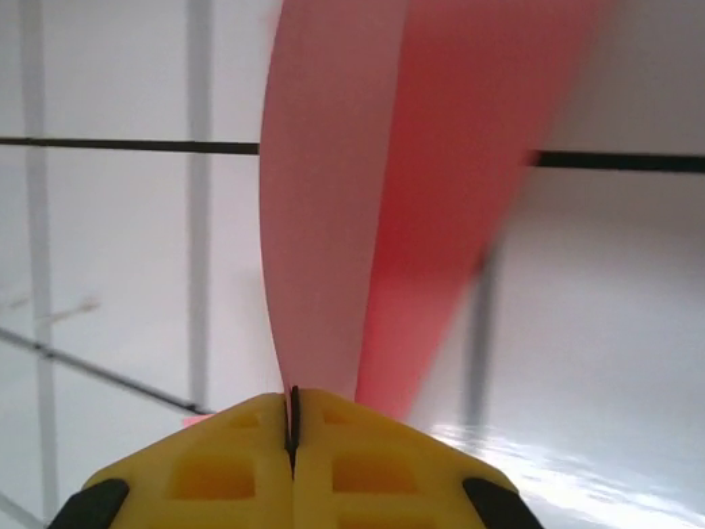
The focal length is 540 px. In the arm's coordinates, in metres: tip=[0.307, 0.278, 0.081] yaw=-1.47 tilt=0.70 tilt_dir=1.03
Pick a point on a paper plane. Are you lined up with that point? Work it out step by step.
Paper plane: pixel (336, 165)
Going straight down, the gripper lands at: (428, 332)
Offset right in the image ≈ -0.023 m
Offset up in the image ≈ 0.047 m
Image right, in the arm's axes = (cos(yaw), sin(yaw)) = (cos(-1.47), sin(-1.47)) = (0.101, -0.995)
Image up, in the arm's axes = (-sin(yaw), cos(yaw)) = (0.995, 0.101)
Move = offset right × image right + offset up × image up = -0.023 × (0.101, -0.995) + 0.047 × (0.995, 0.101) = (0.044, 0.028) m
New position = tip + move = (0.307, 0.278) + (0.044, 0.028) = (0.351, 0.306) m
Length of the move = √(0.044² + 0.028²) = 0.052 m
Lined up (within 0.02 m)? 0.052 ≥ 0.02, so no
